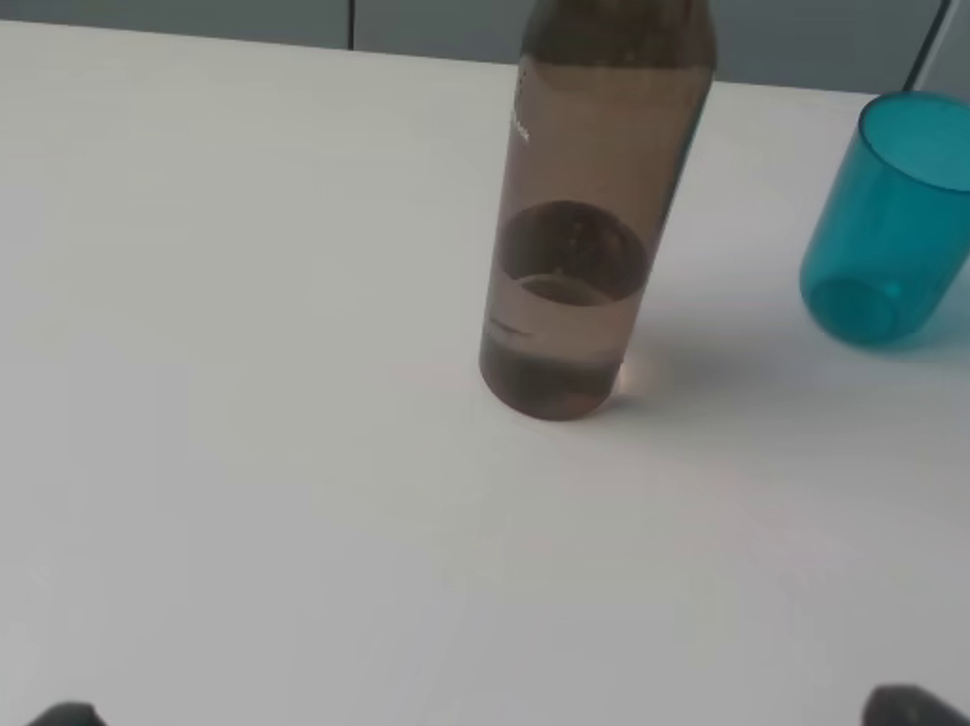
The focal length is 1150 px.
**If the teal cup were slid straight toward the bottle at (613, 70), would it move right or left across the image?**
left

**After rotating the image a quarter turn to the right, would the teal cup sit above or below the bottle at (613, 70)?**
below

